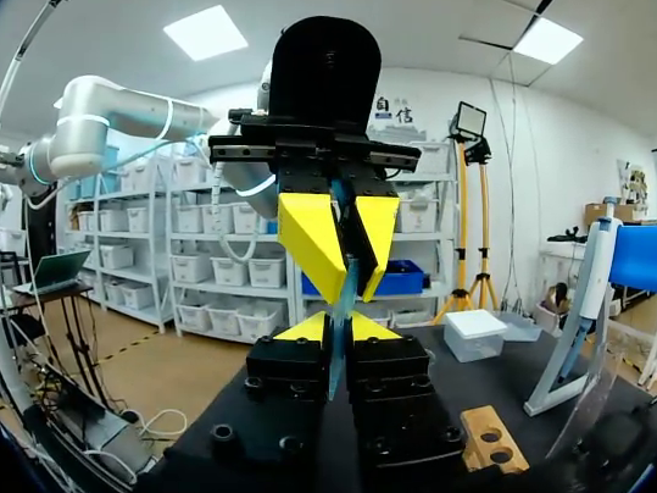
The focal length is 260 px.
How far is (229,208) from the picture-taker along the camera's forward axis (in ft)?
6.174

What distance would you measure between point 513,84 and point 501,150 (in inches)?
36.97

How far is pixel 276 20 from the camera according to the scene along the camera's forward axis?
4.659 feet

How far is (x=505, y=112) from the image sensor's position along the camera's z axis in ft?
6.475

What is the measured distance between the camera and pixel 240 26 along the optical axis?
1434mm

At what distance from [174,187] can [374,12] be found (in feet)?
7.256

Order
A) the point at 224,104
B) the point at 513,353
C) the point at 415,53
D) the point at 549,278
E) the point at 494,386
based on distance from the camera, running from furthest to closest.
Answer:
the point at 224,104, the point at 549,278, the point at 415,53, the point at 513,353, the point at 494,386

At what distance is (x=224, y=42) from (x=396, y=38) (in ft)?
4.965

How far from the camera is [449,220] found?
2.041 metres

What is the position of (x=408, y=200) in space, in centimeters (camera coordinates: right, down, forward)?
(54.7, -30.6, 167.0)

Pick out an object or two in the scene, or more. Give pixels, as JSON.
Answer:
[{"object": "slim bluish tube", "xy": [349, 286]}]

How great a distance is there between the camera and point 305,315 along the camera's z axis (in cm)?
194.7

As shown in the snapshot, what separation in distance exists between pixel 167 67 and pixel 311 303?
2.780 meters

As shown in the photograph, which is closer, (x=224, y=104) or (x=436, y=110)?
(x=436, y=110)

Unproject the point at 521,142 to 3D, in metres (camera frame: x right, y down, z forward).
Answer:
(2.049, -1.056, 1.996)

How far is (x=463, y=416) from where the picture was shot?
0.626ft

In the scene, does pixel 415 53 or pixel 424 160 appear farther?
pixel 415 53

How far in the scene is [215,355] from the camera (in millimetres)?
1811
